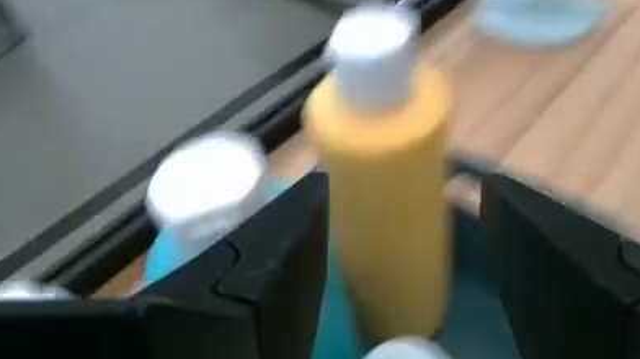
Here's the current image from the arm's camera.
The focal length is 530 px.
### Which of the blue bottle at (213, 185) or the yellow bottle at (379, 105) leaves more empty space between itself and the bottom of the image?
the yellow bottle

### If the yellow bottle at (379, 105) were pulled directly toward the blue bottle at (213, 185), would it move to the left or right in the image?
left

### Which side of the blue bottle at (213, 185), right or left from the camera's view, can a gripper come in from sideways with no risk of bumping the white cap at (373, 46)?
left

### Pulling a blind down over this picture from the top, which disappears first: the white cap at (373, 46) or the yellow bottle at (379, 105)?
the white cap

